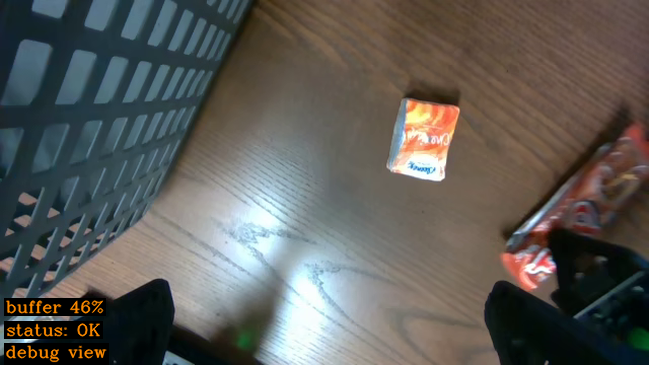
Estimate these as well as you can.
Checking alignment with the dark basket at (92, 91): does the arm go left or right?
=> left
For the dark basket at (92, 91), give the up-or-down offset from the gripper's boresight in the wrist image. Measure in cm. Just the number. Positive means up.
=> 4.2
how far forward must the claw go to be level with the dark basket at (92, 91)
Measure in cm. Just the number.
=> 9.4
